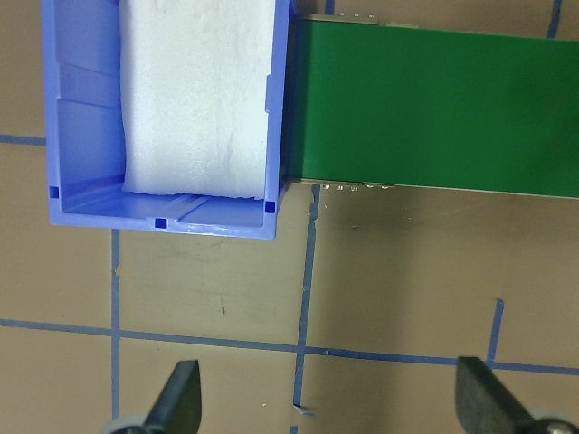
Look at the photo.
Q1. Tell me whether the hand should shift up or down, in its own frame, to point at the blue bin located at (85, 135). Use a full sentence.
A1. For pointing at the blue bin located at (85, 135), the required vertical shift in the gripper's frame is up.

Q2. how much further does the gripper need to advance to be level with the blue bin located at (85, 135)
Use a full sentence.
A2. The remaining forward travel before the fingers are even with the blue bin located at (85, 135) is 24.9 cm.

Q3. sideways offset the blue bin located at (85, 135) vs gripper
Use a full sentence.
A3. With respect to the gripper tips, the lateral displacement of the blue bin located at (85, 135) is 21.0 cm left.

